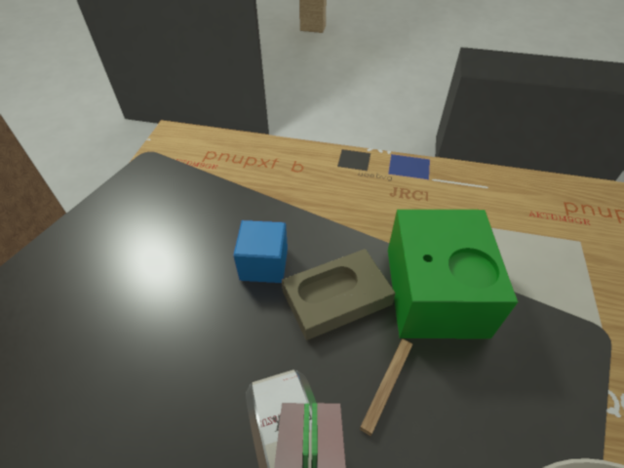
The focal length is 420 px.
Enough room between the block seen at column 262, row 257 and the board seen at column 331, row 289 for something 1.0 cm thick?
No.
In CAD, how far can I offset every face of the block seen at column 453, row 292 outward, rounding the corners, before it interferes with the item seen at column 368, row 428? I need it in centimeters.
0.4 cm.
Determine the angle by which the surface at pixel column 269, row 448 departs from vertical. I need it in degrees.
85 degrees.
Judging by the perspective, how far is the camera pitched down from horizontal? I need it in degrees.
50 degrees.
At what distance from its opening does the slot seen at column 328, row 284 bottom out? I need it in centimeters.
1.0 cm.
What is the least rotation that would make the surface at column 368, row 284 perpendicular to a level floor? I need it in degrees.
90 degrees.
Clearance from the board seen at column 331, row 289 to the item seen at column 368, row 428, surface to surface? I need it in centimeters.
3.2 cm.
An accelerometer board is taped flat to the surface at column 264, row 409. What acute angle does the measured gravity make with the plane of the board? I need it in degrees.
71 degrees.
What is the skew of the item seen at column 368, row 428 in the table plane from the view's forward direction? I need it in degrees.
30 degrees.
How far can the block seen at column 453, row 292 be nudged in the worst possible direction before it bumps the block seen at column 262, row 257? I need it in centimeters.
9.1 cm.
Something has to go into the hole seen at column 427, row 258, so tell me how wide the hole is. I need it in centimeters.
0.7 cm.
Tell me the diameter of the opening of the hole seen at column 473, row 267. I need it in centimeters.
3.6 cm.
